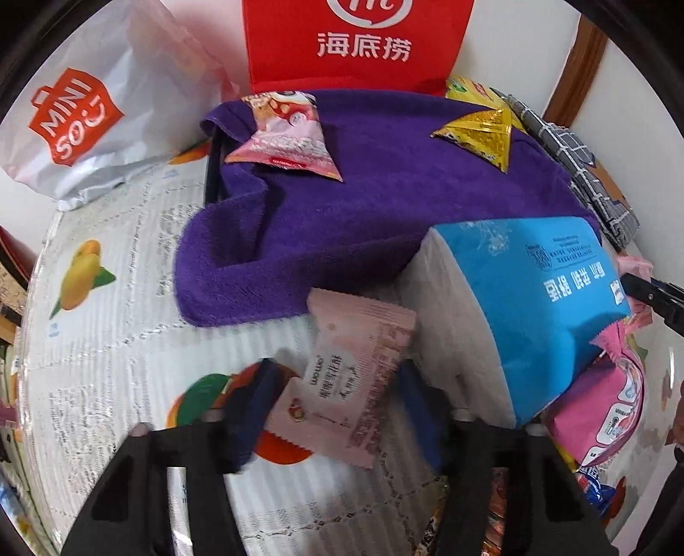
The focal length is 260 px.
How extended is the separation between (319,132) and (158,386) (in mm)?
185

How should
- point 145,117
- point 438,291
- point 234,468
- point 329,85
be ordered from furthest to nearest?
point 329,85 → point 145,117 → point 438,291 → point 234,468

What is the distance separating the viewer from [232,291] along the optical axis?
108 mm

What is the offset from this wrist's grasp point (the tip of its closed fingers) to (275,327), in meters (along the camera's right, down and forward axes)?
(-0.032, -0.020, 0.002)

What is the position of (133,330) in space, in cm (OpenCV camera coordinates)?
(-12.3, 2.0, 12.4)

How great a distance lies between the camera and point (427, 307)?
11.9cm

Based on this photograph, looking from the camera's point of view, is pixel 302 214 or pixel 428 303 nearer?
pixel 428 303

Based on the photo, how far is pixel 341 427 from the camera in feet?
0.351

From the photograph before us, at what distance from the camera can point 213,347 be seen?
125 millimetres

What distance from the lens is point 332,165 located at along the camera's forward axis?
6.69 inches

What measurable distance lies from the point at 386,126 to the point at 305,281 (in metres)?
0.215

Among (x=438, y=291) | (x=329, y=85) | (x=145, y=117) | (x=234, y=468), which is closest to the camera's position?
(x=234, y=468)

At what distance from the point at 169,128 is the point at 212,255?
0.174 m

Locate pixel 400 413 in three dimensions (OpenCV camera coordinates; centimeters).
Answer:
(3.1, 5.7, 11.8)

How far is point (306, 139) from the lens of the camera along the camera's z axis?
0.151 meters

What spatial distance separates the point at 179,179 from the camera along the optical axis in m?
0.179

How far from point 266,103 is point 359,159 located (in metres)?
0.088

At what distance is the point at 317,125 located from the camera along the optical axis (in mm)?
150

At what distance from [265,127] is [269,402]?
0.564 feet

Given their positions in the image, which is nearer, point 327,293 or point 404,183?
point 327,293

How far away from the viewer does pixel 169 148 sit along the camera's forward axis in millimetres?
185

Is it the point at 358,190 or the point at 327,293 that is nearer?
the point at 327,293

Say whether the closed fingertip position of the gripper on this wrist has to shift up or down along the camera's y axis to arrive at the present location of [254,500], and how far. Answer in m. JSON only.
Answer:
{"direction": "down", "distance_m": 0.062}

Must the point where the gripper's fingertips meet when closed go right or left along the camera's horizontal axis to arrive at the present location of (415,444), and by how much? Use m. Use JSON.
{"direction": "right", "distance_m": 0.039}

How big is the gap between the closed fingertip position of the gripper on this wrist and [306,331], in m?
0.023

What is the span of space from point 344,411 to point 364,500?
0.049m

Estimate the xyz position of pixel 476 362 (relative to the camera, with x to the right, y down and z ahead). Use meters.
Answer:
(0.052, 0.024, 0.087)
